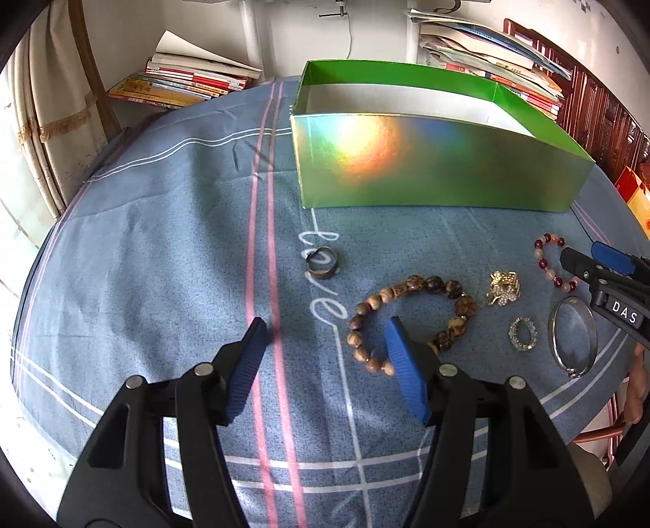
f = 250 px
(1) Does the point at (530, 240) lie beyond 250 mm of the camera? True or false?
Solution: false
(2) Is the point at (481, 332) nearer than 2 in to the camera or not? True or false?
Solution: false
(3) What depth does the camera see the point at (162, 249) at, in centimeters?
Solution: about 16.8 cm
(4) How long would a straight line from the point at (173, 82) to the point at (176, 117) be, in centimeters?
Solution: about 7.7 cm
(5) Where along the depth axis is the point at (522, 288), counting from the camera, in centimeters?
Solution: about 13.2 cm
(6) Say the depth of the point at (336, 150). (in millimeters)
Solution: about 138 mm
